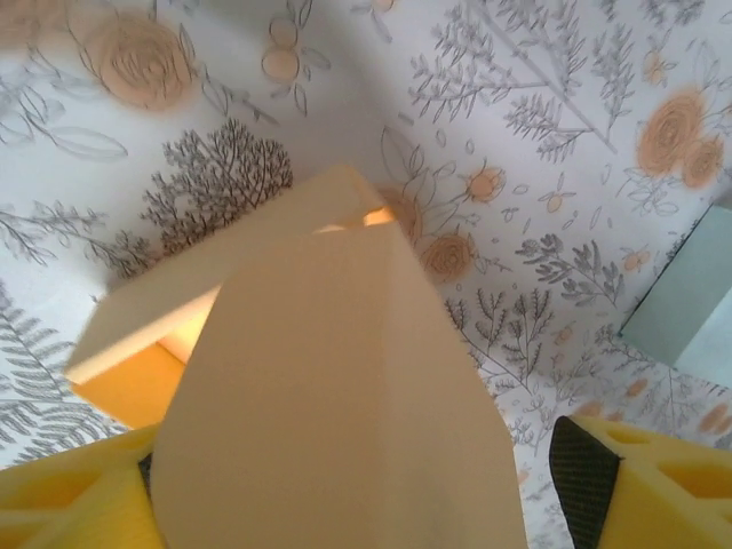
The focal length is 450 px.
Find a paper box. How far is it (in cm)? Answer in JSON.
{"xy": [138, 376], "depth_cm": 16.1}
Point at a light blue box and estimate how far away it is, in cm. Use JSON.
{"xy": [679, 325], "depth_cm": 27.8}
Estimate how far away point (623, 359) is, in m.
0.330
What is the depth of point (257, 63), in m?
0.147
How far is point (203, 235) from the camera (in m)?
0.167
